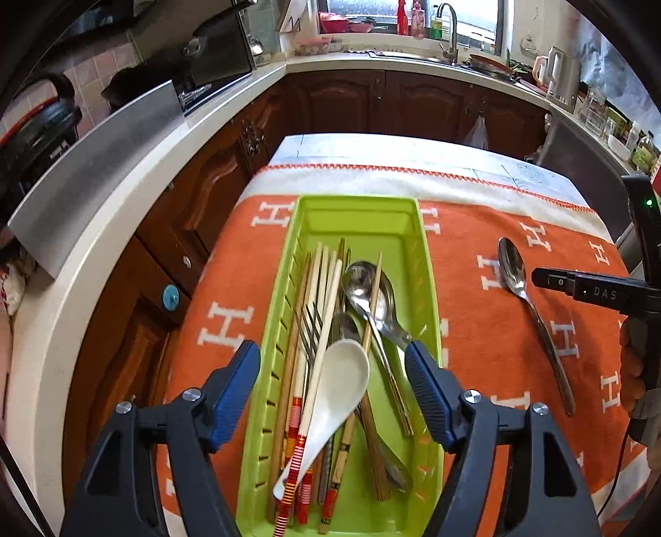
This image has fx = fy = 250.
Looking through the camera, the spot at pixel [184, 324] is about 230 millimetres away.
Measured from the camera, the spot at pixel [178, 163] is 283 millimetres away.
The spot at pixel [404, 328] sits 204 millimetres from the camera.
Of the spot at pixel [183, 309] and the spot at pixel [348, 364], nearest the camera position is the spot at pixel [348, 364].
